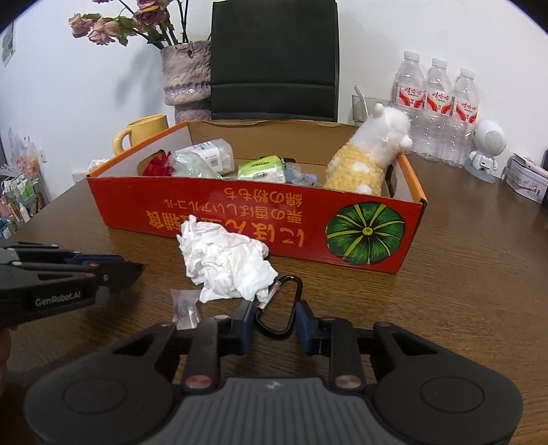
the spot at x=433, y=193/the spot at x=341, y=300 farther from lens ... the spot at x=433, y=193
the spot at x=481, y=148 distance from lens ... 0.384m
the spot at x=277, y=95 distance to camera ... 0.428m
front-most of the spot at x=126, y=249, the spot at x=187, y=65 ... the spot at x=126, y=249
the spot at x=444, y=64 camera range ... 0.329m
